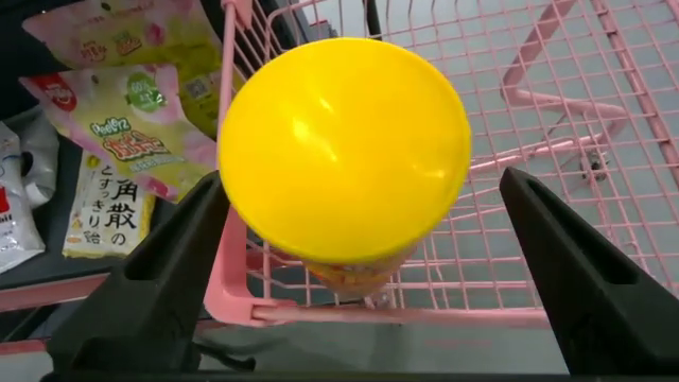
Query: How far is the yellow lid seen at (345, 134) from me, looking through this camera (inches)?
Result: 3
Query: Exceeds 4 inches in width: the yellow lid seen at (345, 134)? Reply YES or NO.
Result: NO
